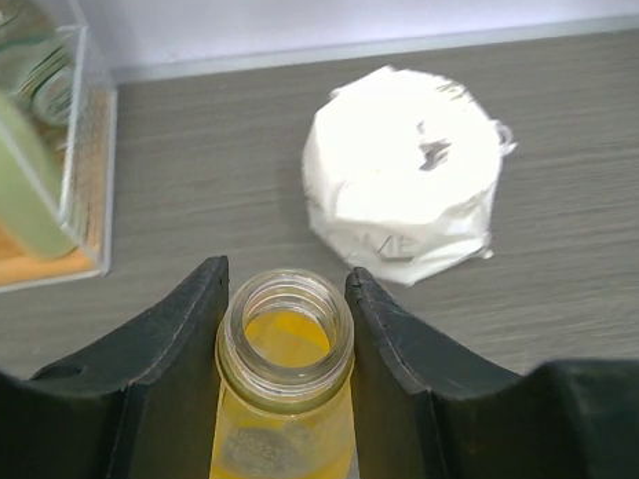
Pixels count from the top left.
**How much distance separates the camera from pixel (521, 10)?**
0.542 metres

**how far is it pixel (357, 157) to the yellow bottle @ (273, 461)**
0.222 metres

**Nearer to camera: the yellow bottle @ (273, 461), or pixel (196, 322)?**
pixel (196, 322)

